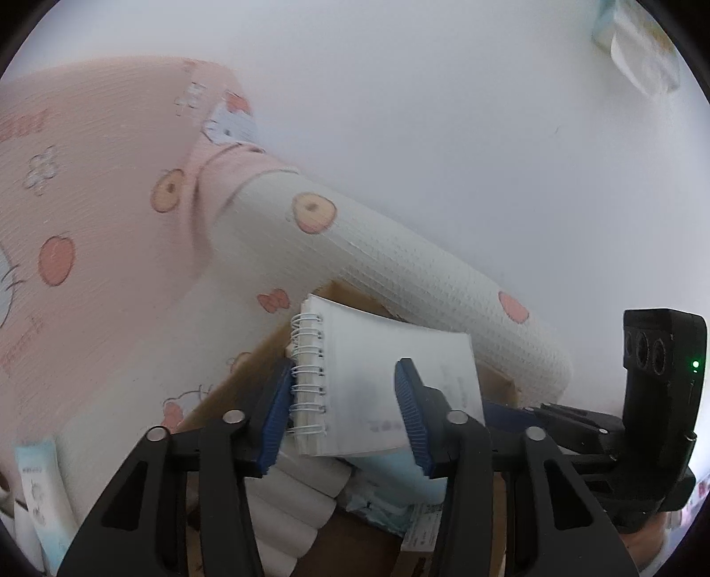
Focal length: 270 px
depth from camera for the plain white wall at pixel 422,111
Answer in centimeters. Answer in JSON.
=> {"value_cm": 32.6}
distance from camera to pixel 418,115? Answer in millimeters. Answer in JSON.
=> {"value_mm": 331}
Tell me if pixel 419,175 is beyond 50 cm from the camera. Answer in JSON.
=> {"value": false}
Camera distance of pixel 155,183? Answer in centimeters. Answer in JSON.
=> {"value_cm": 31.1}
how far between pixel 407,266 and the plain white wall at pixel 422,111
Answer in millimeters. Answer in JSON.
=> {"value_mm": 244}
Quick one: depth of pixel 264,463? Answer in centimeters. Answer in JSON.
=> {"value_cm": 6.7}
